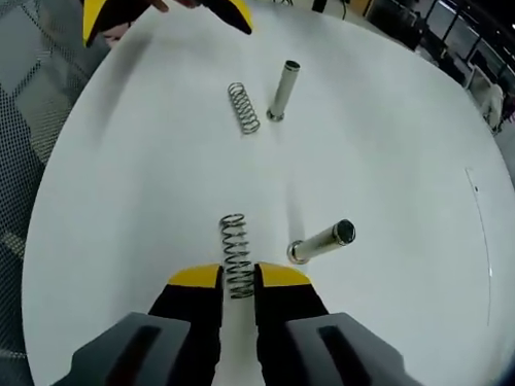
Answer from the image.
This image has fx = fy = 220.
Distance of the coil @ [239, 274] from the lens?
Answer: 120mm.
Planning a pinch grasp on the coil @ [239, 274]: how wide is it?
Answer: 16mm.
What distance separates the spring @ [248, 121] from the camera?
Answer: 180mm.
